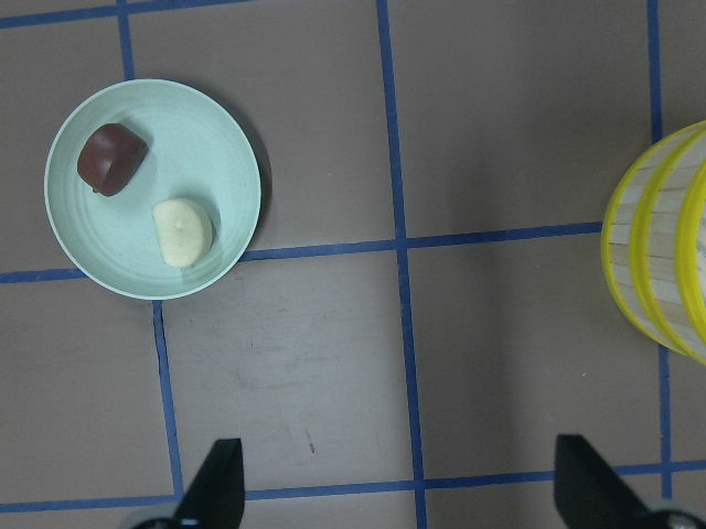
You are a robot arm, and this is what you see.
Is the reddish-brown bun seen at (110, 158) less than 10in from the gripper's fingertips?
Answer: No
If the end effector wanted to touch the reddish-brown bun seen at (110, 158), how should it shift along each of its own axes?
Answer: Left: 9.0in, up: 4.7in, forward: 11.8in
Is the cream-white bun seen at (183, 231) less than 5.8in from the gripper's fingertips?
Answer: No
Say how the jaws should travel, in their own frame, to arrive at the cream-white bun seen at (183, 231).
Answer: Left: 6.5in, up: 2.1in, forward: 11.7in
